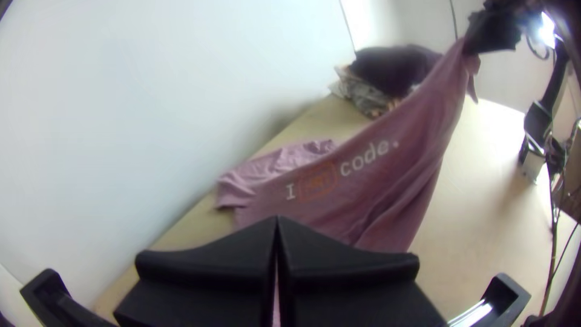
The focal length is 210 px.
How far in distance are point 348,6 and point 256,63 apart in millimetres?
702

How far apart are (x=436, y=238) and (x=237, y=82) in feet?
2.099

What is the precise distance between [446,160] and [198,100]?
63.7 centimetres

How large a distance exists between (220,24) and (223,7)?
62 millimetres

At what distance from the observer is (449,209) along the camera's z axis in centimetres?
25.2

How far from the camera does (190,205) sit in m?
0.623

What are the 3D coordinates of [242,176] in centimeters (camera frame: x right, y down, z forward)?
(-8.2, 2.3, 51.9)

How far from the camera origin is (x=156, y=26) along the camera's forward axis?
1.283ft

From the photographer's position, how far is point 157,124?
491 mm

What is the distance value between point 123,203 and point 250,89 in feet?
1.730

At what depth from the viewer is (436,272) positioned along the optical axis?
0.197 meters

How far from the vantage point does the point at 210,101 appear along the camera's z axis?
1.877ft

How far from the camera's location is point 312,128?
567 mm

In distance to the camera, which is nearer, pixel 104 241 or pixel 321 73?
pixel 104 241

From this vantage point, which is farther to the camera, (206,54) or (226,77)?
(226,77)

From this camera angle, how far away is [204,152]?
0.607 metres

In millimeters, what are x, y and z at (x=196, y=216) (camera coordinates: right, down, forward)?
(-189, 117, 466)

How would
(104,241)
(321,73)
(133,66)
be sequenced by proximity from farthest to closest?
(321,73), (104,241), (133,66)

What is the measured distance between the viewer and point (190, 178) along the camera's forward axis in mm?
600

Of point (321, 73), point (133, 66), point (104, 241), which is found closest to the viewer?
point (133, 66)

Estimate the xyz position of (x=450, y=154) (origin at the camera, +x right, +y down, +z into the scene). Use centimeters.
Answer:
(36.5, -2.8, 32.3)

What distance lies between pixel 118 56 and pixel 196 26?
9.16 inches

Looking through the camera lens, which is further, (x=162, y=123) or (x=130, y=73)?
(x=162, y=123)
